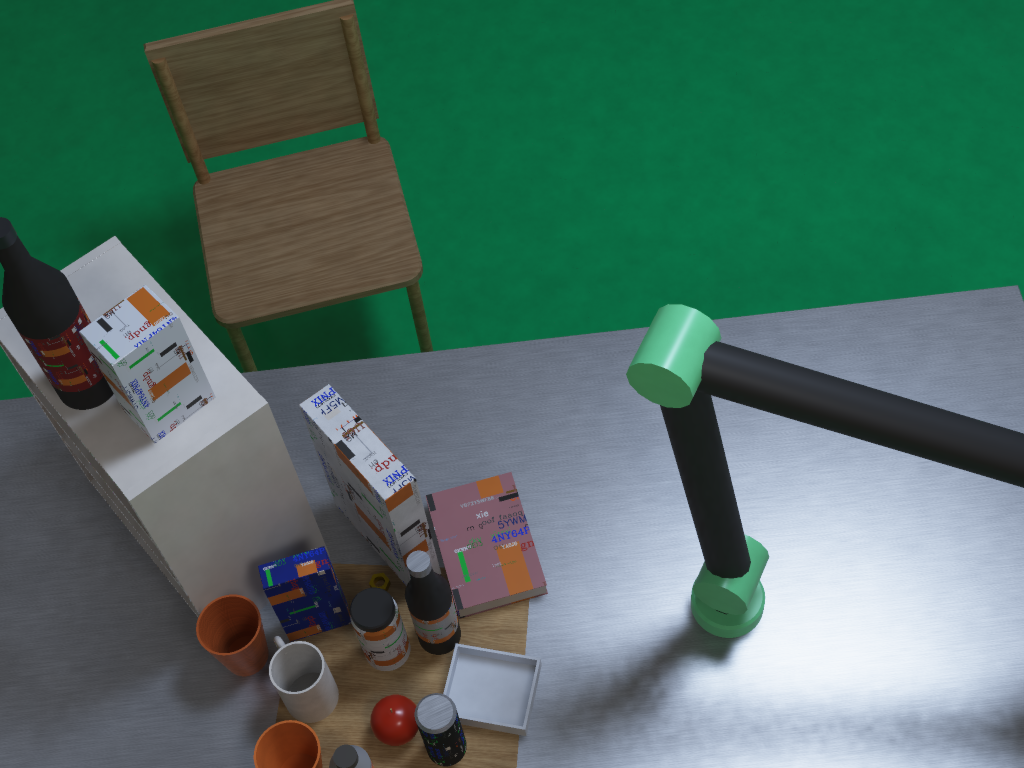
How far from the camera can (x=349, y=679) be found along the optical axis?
1977 mm

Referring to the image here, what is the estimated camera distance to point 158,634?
2036 millimetres

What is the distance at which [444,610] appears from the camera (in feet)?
6.185

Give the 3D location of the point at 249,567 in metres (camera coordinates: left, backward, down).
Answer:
(0.355, -1.951, 0.248)

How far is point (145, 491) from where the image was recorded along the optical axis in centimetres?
168.4

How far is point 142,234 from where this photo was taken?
367.2 cm

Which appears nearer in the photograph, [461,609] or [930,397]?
[461,609]

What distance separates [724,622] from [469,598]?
1.151ft

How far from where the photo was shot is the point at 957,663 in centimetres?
192.6

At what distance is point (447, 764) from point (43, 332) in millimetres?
761

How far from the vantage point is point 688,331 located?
1.524 m

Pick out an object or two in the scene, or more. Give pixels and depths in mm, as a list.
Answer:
- book [486,545]: 2041 mm
- box [368,482]: 1822 mm

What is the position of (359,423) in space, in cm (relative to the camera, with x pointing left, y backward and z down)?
(19.8, -187.0, 5.1)

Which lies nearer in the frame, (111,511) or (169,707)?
(169,707)

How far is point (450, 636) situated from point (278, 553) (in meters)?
0.263

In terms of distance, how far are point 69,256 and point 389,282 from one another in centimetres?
112.4

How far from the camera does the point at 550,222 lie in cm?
359.4

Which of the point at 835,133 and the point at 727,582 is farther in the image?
the point at 835,133
